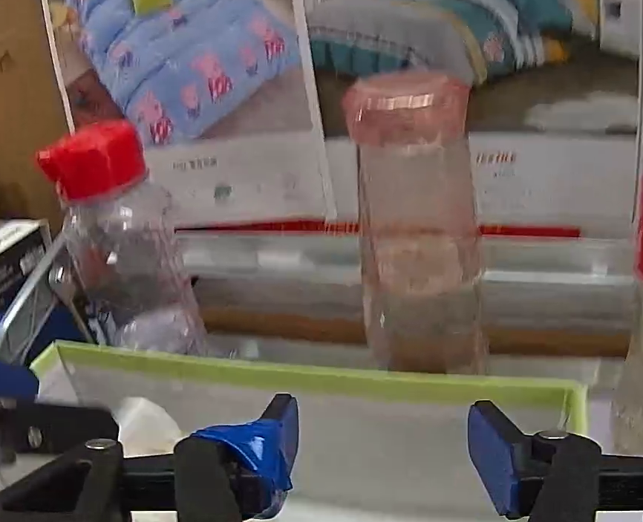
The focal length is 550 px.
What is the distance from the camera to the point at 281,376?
236mm

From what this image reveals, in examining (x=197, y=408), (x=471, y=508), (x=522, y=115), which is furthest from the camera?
(x=522, y=115)

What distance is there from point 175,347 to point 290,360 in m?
0.085

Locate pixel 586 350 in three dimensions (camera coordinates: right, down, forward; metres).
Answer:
(0.158, 0.053, 0.303)

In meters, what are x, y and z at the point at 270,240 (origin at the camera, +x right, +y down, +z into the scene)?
(-0.030, -0.012, 0.328)

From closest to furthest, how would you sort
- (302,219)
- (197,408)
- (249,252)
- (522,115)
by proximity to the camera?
(197,408) → (522,115) → (249,252) → (302,219)

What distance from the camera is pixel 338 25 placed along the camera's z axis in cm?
30.2

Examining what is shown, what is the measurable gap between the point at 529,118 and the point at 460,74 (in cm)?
4.7

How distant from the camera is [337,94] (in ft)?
1.061

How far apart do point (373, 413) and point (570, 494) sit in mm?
163

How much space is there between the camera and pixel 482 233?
337 millimetres

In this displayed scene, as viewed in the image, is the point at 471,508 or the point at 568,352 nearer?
the point at 471,508

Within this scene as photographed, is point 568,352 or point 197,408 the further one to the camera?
point 568,352

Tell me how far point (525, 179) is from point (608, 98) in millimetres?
71

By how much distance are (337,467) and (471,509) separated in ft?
0.220

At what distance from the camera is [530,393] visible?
19.8cm

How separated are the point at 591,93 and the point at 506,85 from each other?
1.95 inches

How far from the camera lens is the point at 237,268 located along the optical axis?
339 millimetres

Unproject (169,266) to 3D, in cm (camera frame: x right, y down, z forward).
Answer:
(-8.8, 0.3, 31.4)

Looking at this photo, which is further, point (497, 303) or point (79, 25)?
point (79, 25)

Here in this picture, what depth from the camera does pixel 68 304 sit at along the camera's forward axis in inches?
12.66

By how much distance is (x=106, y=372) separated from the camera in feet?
0.906

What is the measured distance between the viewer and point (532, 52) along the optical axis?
0.277m
